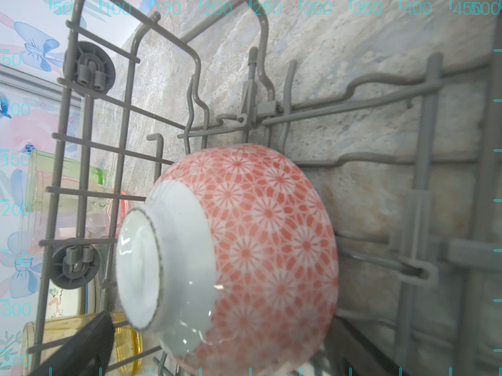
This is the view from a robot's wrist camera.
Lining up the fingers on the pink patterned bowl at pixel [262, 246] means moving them 15 mm to the right and 43 mm up.
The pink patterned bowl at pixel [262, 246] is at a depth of 71 mm.
